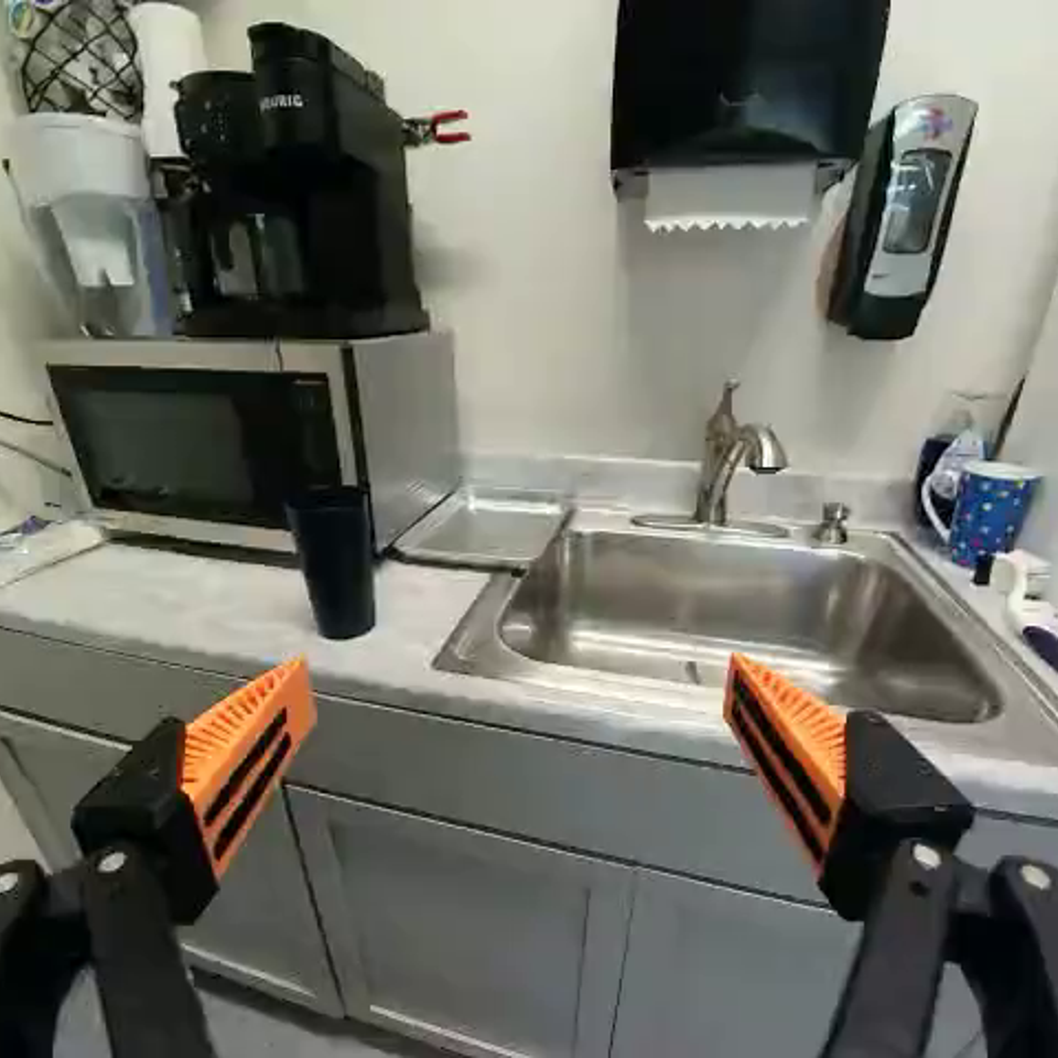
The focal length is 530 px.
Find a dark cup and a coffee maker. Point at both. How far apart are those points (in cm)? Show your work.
Dark cup: pixel (333, 567), depth ~ 58.6 cm
Coffee maker: pixel (305, 201), depth ~ 72.1 cm
Difference across the image ~ 50.9 cm
Depth difference = 72.1 - 58.6 = 13.5 cm
Straight-line distance = sqrt(difference across the image**2 + depth difference**2) = sqrt(50.9**2 + 13.5**2) = 52.7 cm
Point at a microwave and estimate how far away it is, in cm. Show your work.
Location: (206, 439)
Edge pixels: (250, 343), (253, 548)
Apparent size = sqrt((253 - 250)**2 + (548 - 343)**2) = 205 px
Physical size ~ 29.0 cm
Depth = focal length * physical size / apparent size = 530 * 29.0 / 205 = 75.0 cm
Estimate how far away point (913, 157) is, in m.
0.677
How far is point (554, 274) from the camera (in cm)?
93.1
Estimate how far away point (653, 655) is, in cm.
92.3
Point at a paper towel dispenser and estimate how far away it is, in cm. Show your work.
Location: (748, 89)
Edge pixels: (616, 87), (876, 87)
Apparent size = 876 - 616 = 260 px
Physical size ~ 28.9 cm
Depth = focal length * physical size / apparent size = 530 * 28.9 / 260 = 58.9 cm
